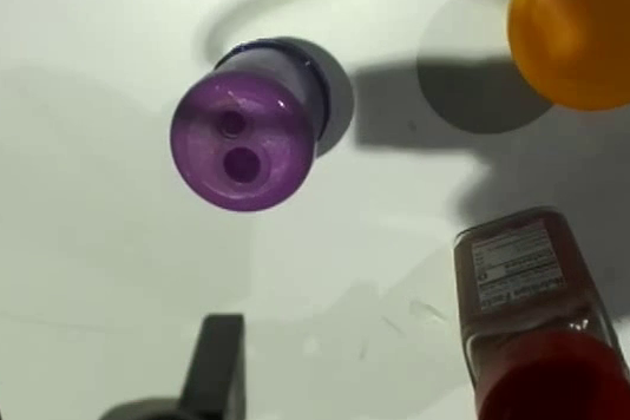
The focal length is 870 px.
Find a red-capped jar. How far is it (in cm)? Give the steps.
Position in the image: (556, 395)
Endpoints: (471, 378), (612, 331)
Size in pixels = √((612 − 471)² + (378 − 331)²) = 149 px
Real size ≈ 4.3 cm
Distance = focal length × real size / size in pixels = 870 × 4.3 / 149 = 25.1 cm
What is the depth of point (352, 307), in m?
0.351
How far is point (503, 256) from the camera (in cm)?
29.6
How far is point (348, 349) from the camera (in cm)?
35.9
